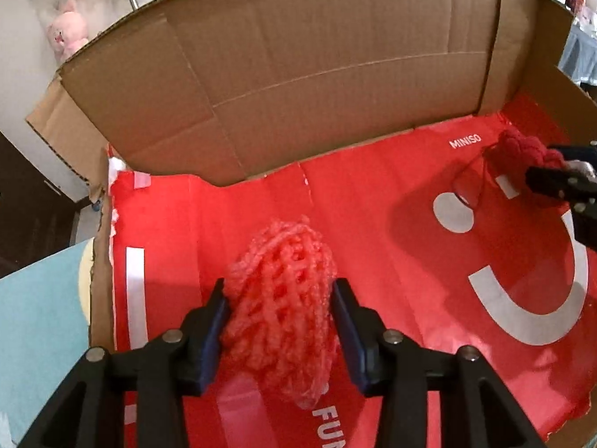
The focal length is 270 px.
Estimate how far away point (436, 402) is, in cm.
10.1
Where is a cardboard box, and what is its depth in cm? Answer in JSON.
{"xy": [247, 72], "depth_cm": 13.0}
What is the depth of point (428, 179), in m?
0.170
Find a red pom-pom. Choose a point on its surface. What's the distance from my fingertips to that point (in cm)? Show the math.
Where the fingertips would meet: at (280, 287), depth ≈ 13.1 cm
Red pom-pom: at (279, 334), depth ≈ 9.5 cm
Ahead = object depth - fingertip depth = 9.5 - 13.1 = -3.6 cm
Right of the fingertips ≈ 0.0 cm
Down from the fingertips ≈ 0.9 cm
Distance = √(ahead² + right² + down²) = √((-3.6)² + 0.0² + 0.9²) = 3.7 cm
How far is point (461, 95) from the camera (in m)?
0.168
